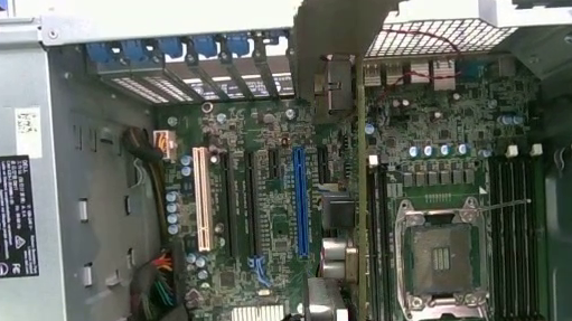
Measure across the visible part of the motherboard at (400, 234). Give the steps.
True span: about 30.4 cm
Edge pixels: (185, 248), (543, 225)
Span in pixels = sqrt((543 - 185)^2 + (248 - 225)^2) = 359 px
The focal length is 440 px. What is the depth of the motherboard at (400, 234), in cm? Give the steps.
Distance from the camera = focal length * true span / span in pixels = 440 * 30.4 / 359 = 37.3 cm
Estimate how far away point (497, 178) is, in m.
0.370
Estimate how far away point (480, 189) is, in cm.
37.2
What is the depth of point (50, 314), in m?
0.233
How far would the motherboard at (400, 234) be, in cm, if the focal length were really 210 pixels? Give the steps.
Distance from the camera = focal length * true span / span in pixels = 210 * 30.4 / 359 = 17.8 cm
